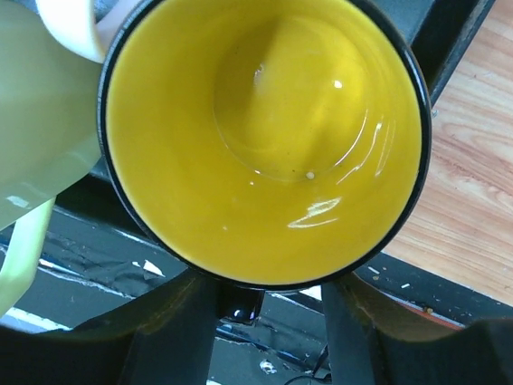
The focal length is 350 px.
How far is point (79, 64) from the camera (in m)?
0.13
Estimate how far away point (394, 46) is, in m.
0.08
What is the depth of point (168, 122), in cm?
11.8
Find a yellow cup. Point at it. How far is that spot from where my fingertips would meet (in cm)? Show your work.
Where the fingertips would meet: pixel (271, 261), depth ≈ 14.9 cm
Yellow cup: pixel (264, 124), depth ≈ 14.5 cm
Forward = object depth - fingertip depth = 14.5 - 14.9 = -0.4 cm
Right of the fingertips ≈ -0.3 cm
Down from the fingertips ≈ -5.7 cm
Distance = sqrt(forward^2 + right^2 + down^2) = sqrt((-0.4)^2 + (-0.3)^2 + (-5.7)^2) = 5.7 cm
